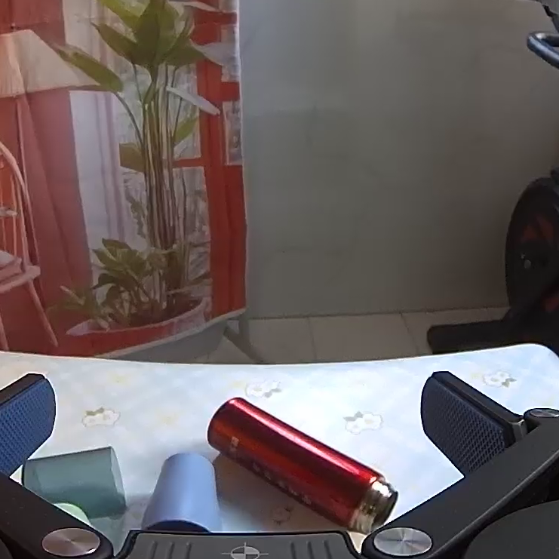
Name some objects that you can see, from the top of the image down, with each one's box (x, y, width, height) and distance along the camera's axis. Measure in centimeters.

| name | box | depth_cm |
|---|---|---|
| red metal thermos | [207, 398, 191, 135] | 42.9 |
| blue plastic cup | [142, 453, 79, 80] | 41.8 |

